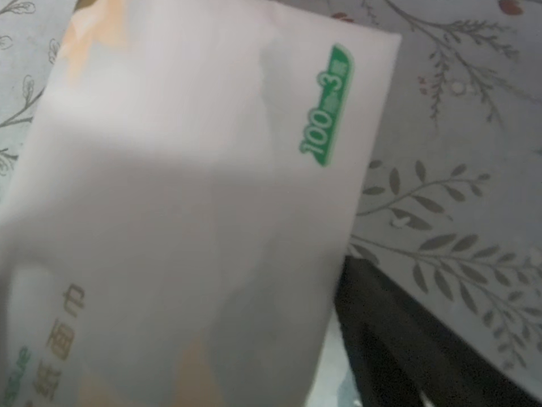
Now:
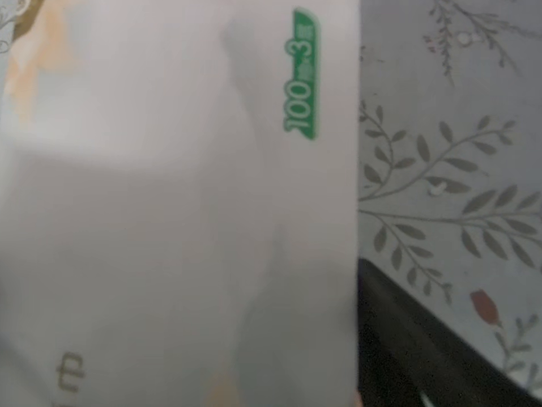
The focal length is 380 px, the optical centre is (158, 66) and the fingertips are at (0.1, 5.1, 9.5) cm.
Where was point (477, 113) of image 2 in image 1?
[454, 159]
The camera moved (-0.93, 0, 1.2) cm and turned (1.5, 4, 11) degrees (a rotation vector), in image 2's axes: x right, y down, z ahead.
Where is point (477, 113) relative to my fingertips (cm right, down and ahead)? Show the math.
Match in image 1: (454, 159)
Lens distortion: small
Corrected for the turn = (454, 159) rotated by (-1.5, -4, -11) degrees = (427, 111)
Disparity in x = 427 - 477 = -50 px
Pixels from centre = 427 - 158 = 269 px
Depth = (focal length · move right - pixels from centre · move ahead) / disparity = (380 · (-0.93) - 269 · 1.2) / (-50) = (-353.4 - 322.8) / (-50) = -676.2 / (-50) = 13.5 cm
Right of the camera ≈ 11.3 cm
Down from the camera ≈ 1.5 cm
Offset = (right, down, depth) - fingertips = (11.3, 1.5, 13.5) - (0.1, 5.1, 9.5) = (11.2, -3.6, 4.0) cm
Would the fingertips close on that exact spot? no
